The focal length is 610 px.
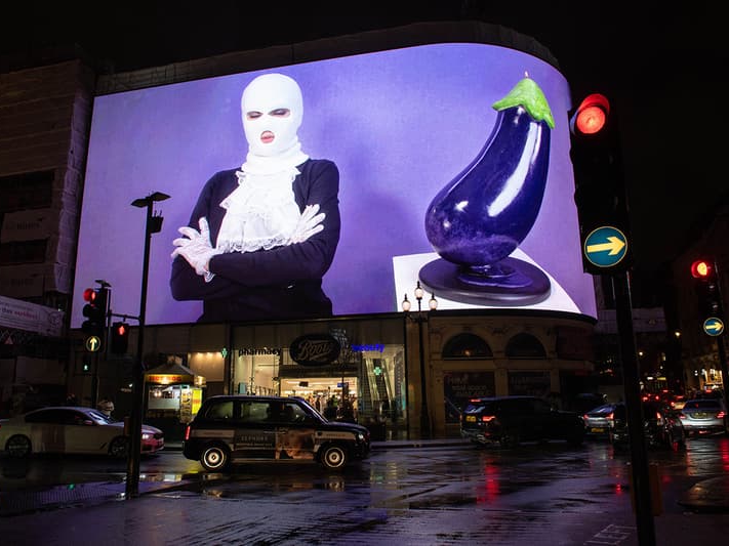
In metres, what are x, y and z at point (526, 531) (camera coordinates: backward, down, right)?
(-7.45, 3.16, 1.98)

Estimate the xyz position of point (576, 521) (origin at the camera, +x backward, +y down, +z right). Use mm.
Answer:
(-7966, 3258, 2776)

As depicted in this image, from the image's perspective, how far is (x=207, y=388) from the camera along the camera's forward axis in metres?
36.6

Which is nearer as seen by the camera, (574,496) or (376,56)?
(574,496)

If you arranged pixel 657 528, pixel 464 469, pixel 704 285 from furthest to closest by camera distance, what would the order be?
pixel 464 469
pixel 704 285
pixel 657 528

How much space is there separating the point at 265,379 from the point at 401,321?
887cm

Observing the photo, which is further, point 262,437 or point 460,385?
point 460,385

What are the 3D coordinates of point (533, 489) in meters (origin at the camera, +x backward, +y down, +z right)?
(-11.18, 3.97, 3.10)

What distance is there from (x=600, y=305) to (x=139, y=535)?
43.6 meters

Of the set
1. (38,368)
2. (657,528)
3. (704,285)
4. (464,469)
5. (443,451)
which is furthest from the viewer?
(38,368)

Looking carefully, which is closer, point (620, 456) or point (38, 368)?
point (620, 456)

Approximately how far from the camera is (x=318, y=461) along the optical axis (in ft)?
49.9

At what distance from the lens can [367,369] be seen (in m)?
34.9

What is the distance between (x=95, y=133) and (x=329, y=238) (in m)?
20.9

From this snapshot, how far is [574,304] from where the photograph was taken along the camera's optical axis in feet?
118

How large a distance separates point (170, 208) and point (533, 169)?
74.9 ft

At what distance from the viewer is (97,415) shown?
18.6 metres

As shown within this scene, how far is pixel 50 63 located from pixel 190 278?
22.8 m

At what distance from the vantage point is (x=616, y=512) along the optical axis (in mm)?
8514

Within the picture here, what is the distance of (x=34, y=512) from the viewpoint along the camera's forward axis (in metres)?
9.21

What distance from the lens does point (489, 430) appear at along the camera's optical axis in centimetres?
2056

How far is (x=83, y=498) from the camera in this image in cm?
1052

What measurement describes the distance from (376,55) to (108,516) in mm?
34856
